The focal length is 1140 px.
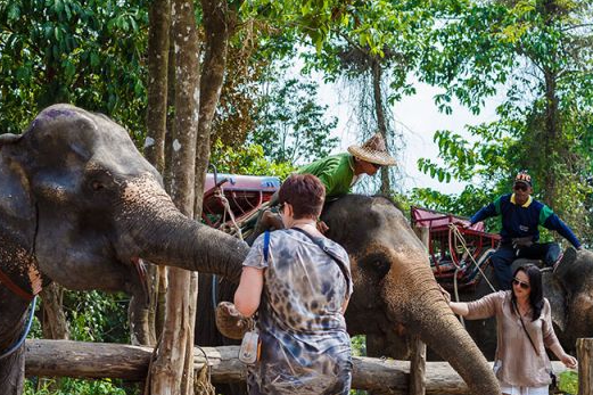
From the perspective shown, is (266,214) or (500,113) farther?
(500,113)

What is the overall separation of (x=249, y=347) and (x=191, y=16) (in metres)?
3.57

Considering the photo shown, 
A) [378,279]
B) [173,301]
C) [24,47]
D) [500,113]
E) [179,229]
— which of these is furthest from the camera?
[500,113]

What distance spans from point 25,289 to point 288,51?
17.4 meters

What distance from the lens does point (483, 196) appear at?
76.5 feet

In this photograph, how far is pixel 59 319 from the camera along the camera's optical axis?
11.1m

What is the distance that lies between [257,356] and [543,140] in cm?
1906

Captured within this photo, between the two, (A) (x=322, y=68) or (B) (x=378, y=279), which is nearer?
(B) (x=378, y=279)

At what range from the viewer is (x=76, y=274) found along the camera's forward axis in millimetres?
5859

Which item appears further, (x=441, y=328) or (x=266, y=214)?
(x=441, y=328)

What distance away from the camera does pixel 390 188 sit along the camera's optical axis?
937 inches

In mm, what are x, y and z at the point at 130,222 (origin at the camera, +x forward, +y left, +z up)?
(5757, 846, -128)

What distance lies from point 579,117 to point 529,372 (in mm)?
16281

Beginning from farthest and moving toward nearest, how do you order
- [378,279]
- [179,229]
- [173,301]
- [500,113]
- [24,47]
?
1. [500,113]
2. [24,47]
3. [378,279]
4. [173,301]
5. [179,229]

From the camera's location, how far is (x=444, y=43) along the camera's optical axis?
78.0 feet

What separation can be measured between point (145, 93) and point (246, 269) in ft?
23.5

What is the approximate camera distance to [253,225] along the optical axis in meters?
10.7

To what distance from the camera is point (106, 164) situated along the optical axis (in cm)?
595

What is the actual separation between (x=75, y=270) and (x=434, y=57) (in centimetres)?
1849

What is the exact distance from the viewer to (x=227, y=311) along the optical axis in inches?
198

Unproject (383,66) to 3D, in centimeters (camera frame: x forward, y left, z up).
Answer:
(2480, -187, 284)

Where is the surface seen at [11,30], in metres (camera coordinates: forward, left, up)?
(11.65, 2.95, 1.73)

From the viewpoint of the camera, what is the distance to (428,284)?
8.95 meters
